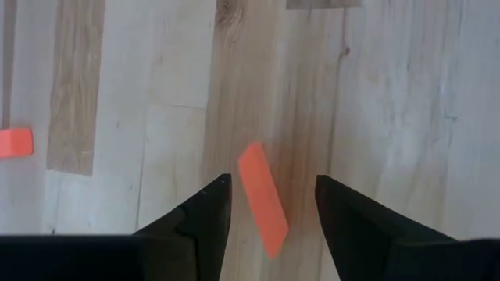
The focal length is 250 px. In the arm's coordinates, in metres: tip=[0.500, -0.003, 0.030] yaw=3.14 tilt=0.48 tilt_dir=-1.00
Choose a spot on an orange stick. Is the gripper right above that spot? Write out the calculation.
Orange stick: at (262, 198)
Where the gripper would land: (286, 176)
Offset right in the picture ≈ -0.014 m
Offset up in the picture ≈ -0.013 m
Picture right, in the arm's axes = (cos(yaw), sin(yaw)) = (cos(3.14), sin(3.14)) = (-1.000, 0.002)
Picture up, in the arm's axes = (-sin(yaw), cos(yaw)) = (-0.002, -1.000)
Move = offset right * picture right + offset up * picture up = -0.014 * (-1.000, 0.002) + (-0.013) * (-0.002, -1.000) = (0.014, 0.013) m
New position = tip + move = (0.500, -0.003) + (0.014, 0.013) = (0.514, 0.010) m
Distance to move = sqrt(0.014^2 + 0.013^2) = 0.019 m
Lined up (within 0.02 m)? 0.019 < 0.02, so yes
